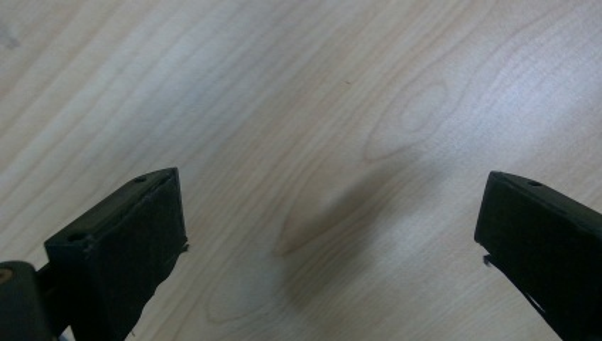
In this image, is the surface at (115, 206) over 0.027 meters away from the camera?
Answer:
Yep
Work out how far the surface at (301, 36) is from the camera's viewpoint. [metres]
Answer:
Roughly 0.131 meters
Calculate the distance from the surface at (419, 269) to the surface at (115, 206). [metres]
Answer:
Roughly 0.124 meters
What distance separates the surface at (419, 269) from the camera, in metres?
Answer:
Roughly 0.139 meters
Report the depth value at the surface at (117, 236). [metres]
Answer:
Roughly 0.062 meters
What's the depth of the surface at (584, 169) in this frame, in metres?
Answer:
Roughly 0.132 meters
